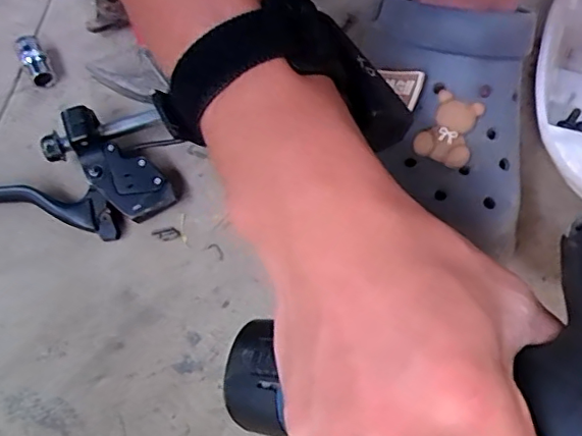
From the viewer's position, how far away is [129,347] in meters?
0.366

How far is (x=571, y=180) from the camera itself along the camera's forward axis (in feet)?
1.225

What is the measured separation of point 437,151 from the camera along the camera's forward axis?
350 mm

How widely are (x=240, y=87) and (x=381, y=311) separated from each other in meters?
0.091

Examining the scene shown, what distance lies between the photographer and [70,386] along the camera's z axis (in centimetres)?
35.8

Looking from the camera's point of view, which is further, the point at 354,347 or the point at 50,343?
the point at 50,343

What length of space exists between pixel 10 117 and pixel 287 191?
1.061 feet

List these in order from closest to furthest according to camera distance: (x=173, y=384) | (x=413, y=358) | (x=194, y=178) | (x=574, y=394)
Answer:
(x=413, y=358) < (x=574, y=394) < (x=173, y=384) < (x=194, y=178)

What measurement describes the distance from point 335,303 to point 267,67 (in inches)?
3.30

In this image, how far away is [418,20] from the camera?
36.3 centimetres

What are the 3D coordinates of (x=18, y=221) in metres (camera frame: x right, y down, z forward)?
(-0.188, 0.002, 0.394)

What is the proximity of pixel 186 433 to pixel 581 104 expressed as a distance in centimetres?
35.1

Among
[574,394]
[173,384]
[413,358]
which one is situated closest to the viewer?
[413,358]

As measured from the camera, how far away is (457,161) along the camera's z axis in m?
0.351

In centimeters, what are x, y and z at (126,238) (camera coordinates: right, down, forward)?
(-11.2, 1.4, 39.2)

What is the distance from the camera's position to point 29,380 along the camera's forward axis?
0.359m

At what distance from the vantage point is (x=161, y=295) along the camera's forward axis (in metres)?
0.380

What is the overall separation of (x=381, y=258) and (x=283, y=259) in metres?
0.036

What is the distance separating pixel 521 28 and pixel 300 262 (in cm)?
24.4

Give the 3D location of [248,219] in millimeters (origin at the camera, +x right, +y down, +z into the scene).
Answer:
(-16, 1, 211)

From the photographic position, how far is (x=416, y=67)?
1.170 feet

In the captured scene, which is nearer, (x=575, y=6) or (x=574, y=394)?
(x=574, y=394)
